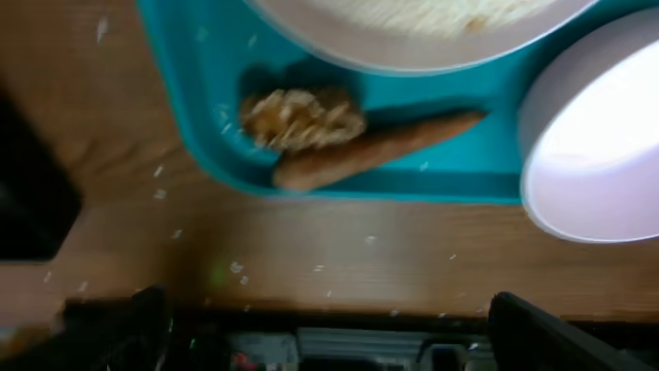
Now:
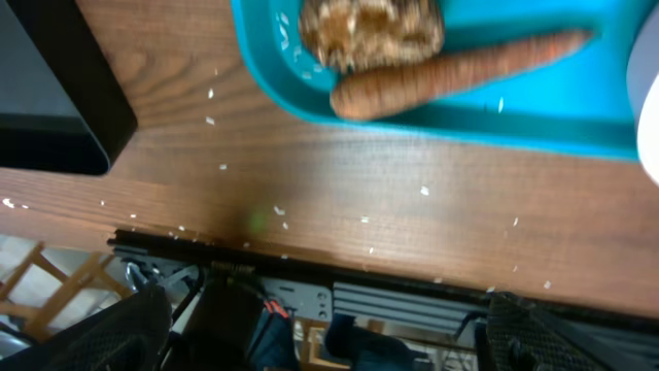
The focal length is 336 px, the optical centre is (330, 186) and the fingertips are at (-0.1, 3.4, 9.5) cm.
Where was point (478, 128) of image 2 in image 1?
[405, 189]
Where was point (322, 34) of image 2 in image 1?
[259, 124]
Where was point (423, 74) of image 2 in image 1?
[354, 154]
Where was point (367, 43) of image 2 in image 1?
[301, 132]
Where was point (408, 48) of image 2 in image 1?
[337, 133]
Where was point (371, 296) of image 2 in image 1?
[334, 335]
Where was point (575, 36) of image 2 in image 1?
[470, 118]
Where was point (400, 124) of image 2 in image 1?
[337, 190]
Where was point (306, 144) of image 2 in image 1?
[254, 209]
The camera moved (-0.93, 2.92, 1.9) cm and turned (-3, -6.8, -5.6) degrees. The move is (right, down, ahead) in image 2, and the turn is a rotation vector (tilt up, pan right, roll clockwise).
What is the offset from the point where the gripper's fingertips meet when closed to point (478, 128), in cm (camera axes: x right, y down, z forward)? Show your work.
Match in image 1: (405, 189)
Lens distortion: small
With the camera's turn undone = (405, 189) rotated by (3, 6.8, 5.6) degrees = (448, 181)
Parallax in y = 181 − 128 = 53 px
Pixels from centre = 181 − 186 = -5 px
Depth = (focal length × move down − pixels from centre × move ahead) / parallax = (336 × 2.92 − (-5) × 1.9) / 53 = (981.12 − (-9.5)) / 53 = 990.62 / 53 = 18.7 cm
Right of the camera = (x − centre x) × depth / focal length = (478 − 330) × 18.7 / 336 = 8.2 cm
Down from the camera = (y − centre y) × depth / focal length = (128 − 186) × 18.7 / 336 = -3.2 cm
Offset = (right, down, depth) − fingertips = (8.2, -3.2, 18.7) − (-0.1, 3.4, 9.5) = (8.3, -6.6, 9.2) cm
Between the fingers? no
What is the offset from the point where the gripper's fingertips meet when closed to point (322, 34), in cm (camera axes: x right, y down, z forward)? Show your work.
Match in image 1: (259, 124)
Lens distortion: small
With the camera's turn undone = (259, 124) rotated by (3, 6.8, 5.6) degrees = (306, 102)
Parallax in y = 102 − 34 = 68 px
Pixels from centre = 102 − 186 = -84 px
Depth = (focal length × move down − pixels from centre × move ahead) / parallax = (336 × 2.92 − (-84) × 1.9) / 68 = (981.12 − (-159.6)) / 68 = 1140.72 / 68 = 16.8 cm
Right of the camera = (x − centre x) × depth / focal length = (322 − 330) × 16.8 / 336 = -0.4 cm
Down from the camera = (y − centre y) × depth / focal length = (34 − 186) × 16.8 / 336 = -7.6 cm
Offset = (right, down, depth) − fingertips = (-0.4, -7.6, 16.8) − (-0.1, 3.4, 9.5) = (-0.3, -11.0, 7.3) cm
Between the fingers? no
